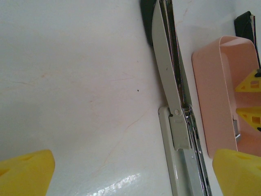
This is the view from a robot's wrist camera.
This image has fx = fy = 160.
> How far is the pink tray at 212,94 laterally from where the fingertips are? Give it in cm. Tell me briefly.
For the pink tray at 212,94: 10.6 centimeters right.
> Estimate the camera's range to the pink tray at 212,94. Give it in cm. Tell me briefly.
Estimated at 21.1 centimeters.
